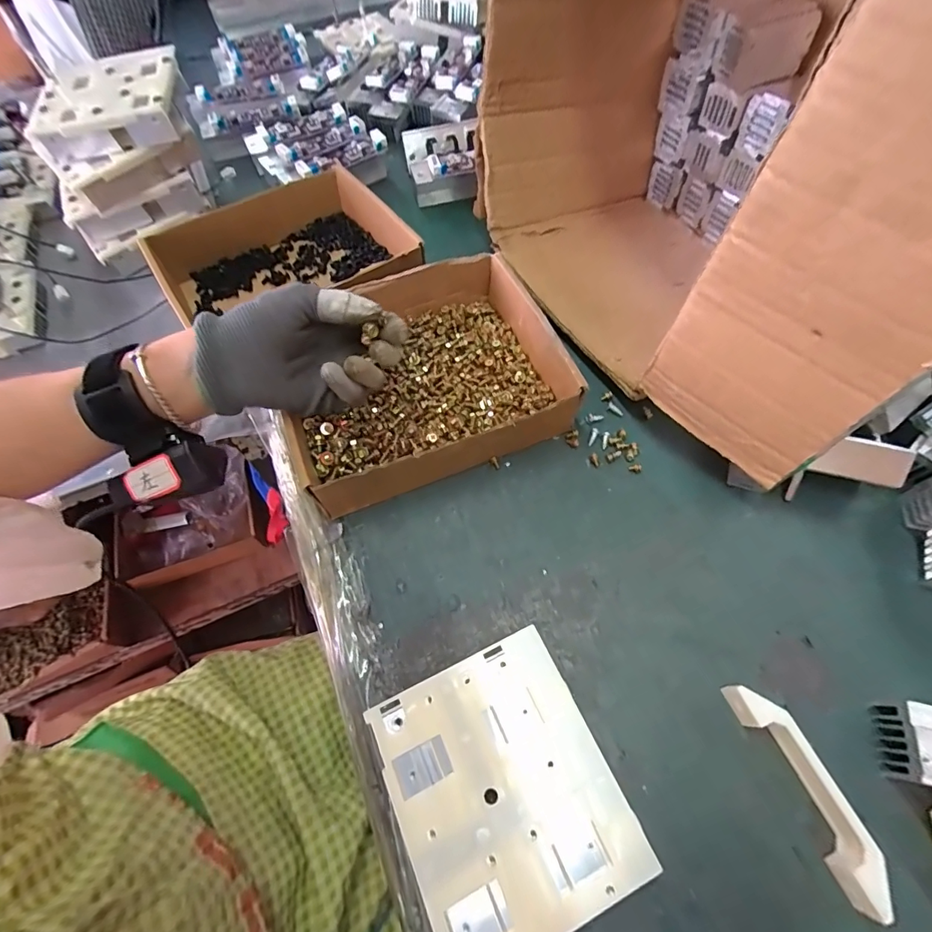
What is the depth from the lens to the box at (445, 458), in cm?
37.2
